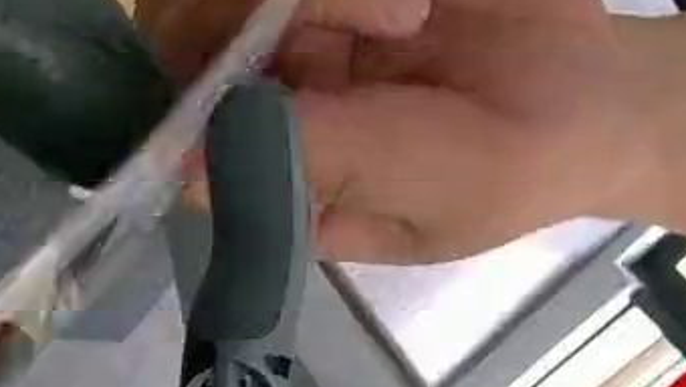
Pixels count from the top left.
Which of the point at column 580, row 357 or the point at column 444, row 351 is the shorter distance from the camera? -> The point at column 444, row 351.
How far away does the point at column 1, row 224 sit from the point where this was shot? -> 5.1 feet.
What's the range from the camera to the point at column 630, row 250? -> 11.1 feet.
